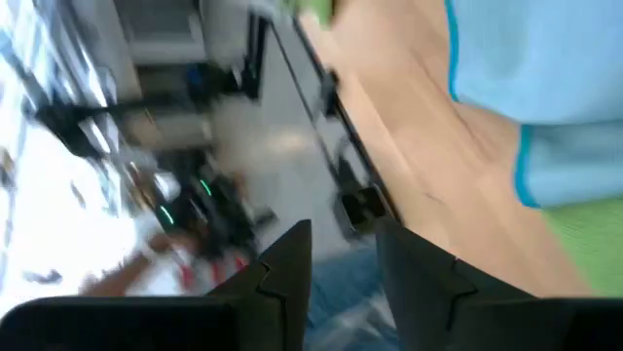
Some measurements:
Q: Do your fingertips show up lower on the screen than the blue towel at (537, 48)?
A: Yes.
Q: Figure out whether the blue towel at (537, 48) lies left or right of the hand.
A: Right!
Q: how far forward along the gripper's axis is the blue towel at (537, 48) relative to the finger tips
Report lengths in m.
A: 0.063 m ahead.
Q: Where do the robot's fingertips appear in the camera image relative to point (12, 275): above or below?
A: In the camera image, the robot's fingertips are above point (12, 275).
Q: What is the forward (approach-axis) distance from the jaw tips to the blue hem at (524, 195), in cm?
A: Roughly 3.7 cm ahead of the tips.
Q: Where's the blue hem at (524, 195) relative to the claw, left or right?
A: Easy: right.
